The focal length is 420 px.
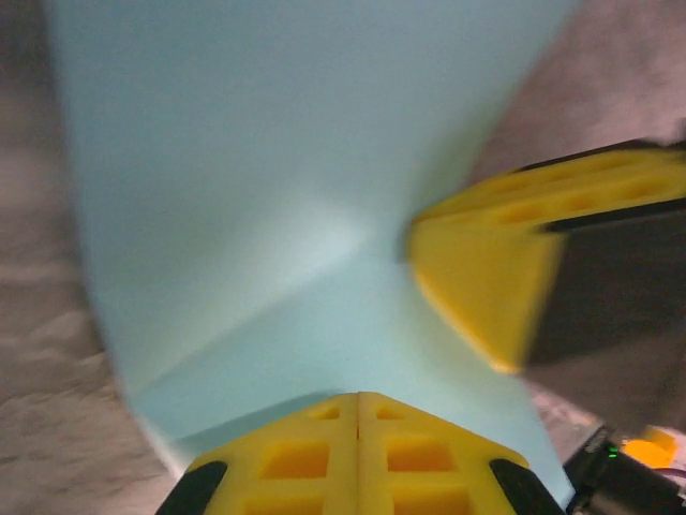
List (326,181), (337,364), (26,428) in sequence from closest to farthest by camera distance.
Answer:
(26,428) < (326,181) < (337,364)

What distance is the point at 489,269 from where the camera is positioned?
91 mm

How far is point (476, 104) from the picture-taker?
4.68 inches

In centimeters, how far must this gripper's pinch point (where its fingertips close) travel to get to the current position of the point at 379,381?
3.7

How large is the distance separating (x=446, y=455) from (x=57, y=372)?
0.065m

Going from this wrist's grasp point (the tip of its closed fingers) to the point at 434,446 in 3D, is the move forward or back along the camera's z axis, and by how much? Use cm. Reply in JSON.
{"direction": "back", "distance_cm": 2.3}

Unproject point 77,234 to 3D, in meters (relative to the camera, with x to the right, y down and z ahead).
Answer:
(-0.041, -0.004, 0.064)

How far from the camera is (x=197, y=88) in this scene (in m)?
0.069

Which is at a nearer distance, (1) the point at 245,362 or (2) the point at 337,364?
(1) the point at 245,362

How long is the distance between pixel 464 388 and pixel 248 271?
120 mm

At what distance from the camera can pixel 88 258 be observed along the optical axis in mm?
66

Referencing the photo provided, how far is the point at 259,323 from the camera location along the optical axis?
9.2 cm

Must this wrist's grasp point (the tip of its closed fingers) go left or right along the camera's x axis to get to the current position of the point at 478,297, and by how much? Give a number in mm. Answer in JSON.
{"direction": "right", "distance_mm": 28}

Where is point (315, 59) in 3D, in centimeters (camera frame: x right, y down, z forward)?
(-0.6, -3.9, 8.1)

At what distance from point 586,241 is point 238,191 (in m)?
0.066

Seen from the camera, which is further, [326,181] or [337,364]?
[337,364]

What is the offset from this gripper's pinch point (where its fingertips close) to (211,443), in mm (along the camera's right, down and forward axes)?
(-32, 6, 0)

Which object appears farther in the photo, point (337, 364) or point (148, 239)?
point (337, 364)

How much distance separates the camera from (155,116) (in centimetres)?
6.6

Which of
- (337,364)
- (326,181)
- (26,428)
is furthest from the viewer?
(337,364)

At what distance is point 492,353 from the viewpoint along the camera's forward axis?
96mm

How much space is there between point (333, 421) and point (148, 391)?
3.6 cm

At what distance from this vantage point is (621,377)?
0.089 metres

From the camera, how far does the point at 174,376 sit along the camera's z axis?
8.2 centimetres

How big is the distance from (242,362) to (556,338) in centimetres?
6.8

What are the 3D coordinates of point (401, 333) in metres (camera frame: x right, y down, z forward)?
(0.016, 0.023, 0.129)
